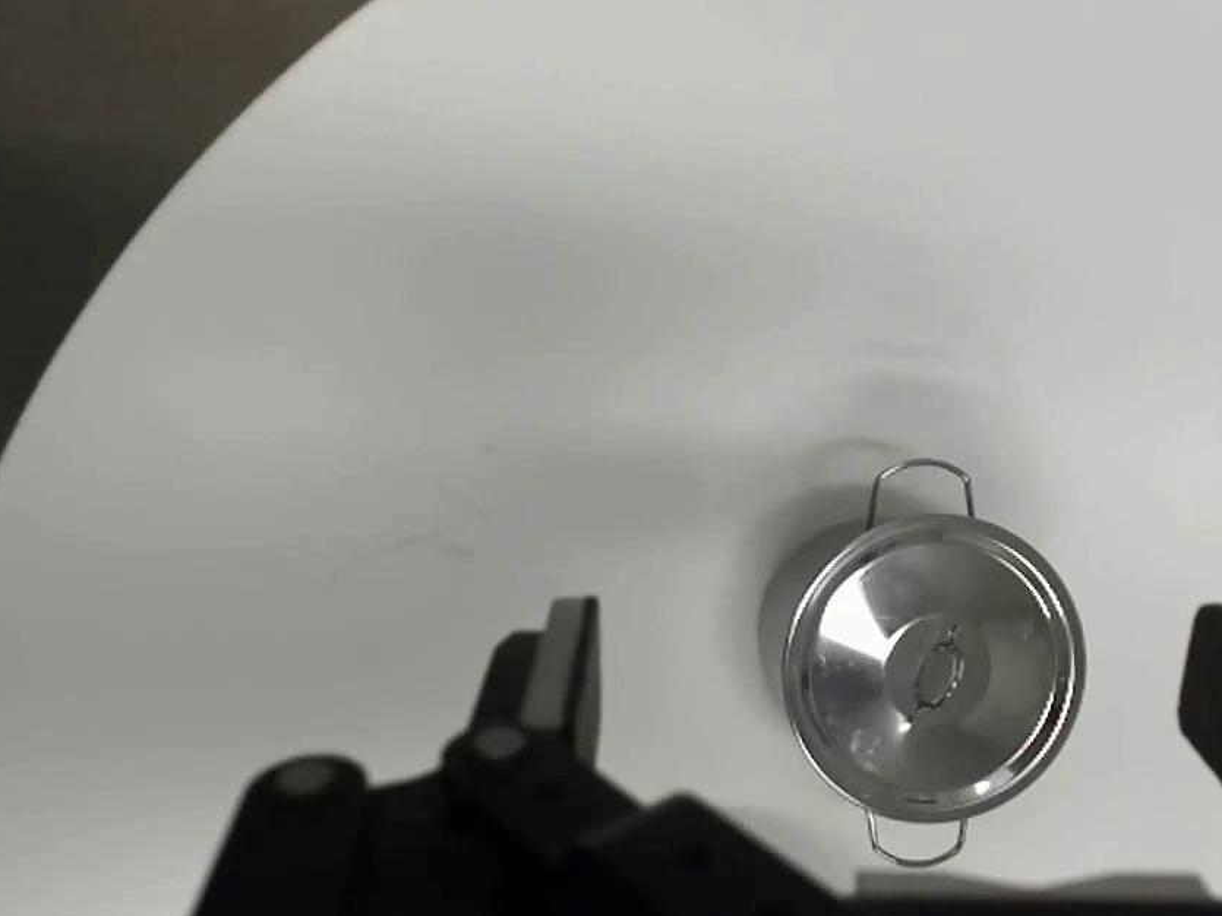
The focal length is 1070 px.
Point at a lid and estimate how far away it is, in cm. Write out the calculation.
Pixel: (935, 632)
Edge pixels: (825, 777), (1044, 559)
Apparent span = √((1044 - 825)² + (777 - 559)²) = 309 px
True span ≈ 10.0 cm
Distance = focal length × true span / apparent span = 1070 × 10.0 / 309 = 34.6 cm
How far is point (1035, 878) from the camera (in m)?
0.439
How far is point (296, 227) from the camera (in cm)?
38.0
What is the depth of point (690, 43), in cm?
39.3
